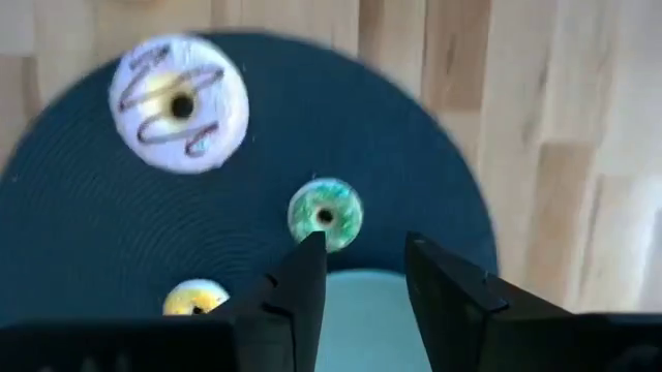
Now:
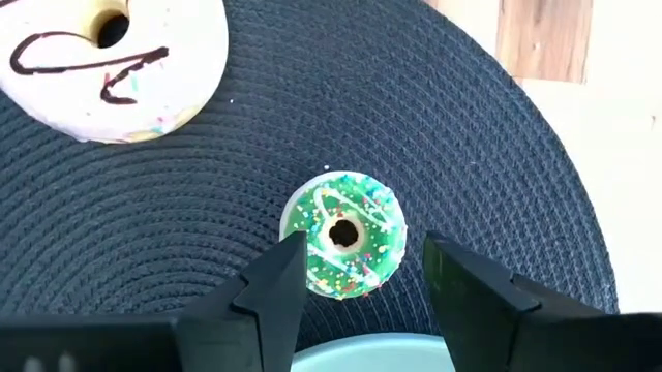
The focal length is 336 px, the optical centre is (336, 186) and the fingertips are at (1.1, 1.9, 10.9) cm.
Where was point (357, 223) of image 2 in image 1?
[329, 211]
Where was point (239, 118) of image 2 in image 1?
[257, 151]
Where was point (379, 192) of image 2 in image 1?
[341, 194]
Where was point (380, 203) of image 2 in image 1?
[341, 200]
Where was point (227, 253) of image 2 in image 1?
[257, 228]
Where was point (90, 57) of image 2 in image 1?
[177, 131]
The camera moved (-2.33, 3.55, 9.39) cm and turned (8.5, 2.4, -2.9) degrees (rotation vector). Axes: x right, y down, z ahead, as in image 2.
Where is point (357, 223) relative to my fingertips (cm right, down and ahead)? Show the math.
Match in image 1: (329, 211)
Lens distortion: small
Without the rotation = (329, 211) rotated by (-8.5, -2.4, 2.9) degrees = (312, 261)
Parallax in x = 312 - 357 = -45 px
Pixels from centre = 312 - 336 = -24 px
Depth = (focal length * move right - pixels from centre * move ahead) / parallax = (336 * (-2.33) - (-24) * 9.39) / (-45) = (-782.88 - (-225.36)) / (-45) = -557.52 / (-45) = 12.4 cm
Right of the camera = (x - centre x) * depth / focal length = (357 - 336) * 12.4 / 336 = 0.8 cm
Down from the camera = (y - centre y) * depth / focal length = (223 - 186) * 12.4 / 336 = 1.4 cm
From the fingertips = (right, down, depth) - fingertips = (0.8, 1.4, 12.4) - (1.1, 1.9, 10.9) = (-0.3, -0.5, 1.5) cm
Between the fingers? no
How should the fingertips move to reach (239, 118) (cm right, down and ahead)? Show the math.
Match in image 1: (257, 151)
Lens distortion: small
Without the rotation = (257, 151) rotated by (-8.5, -2.4, 2.9) degrees = (243, 197)
Parallax in y = 197 - 118 = 79 px
Pixels from centre = 197 - 186 = 11 px
Depth = (focal length * move down - pixels from centre * move ahead) / parallax = (336 * 3.55 - 11 * 9.39) / 79 = (1192.8 - 103.29) / 79 = 1089.51 / 79 = 13.8 cm
Right of the camera = (x - centre x) * depth / focal length = (239 - 336) * 13.8 / 336 = -4.0 cm
Down from the camera = (y - centre y) * depth / focal length = (118 - 186) * 13.8 / 336 = -2.8 cm
From the fingertips = (right, down, depth) - fingertips = (-4.0, -2.8, 13.8) - (1.1, 1.9, 10.9) = (-5.1, -4.7, 2.9) cm
Between the fingers? no
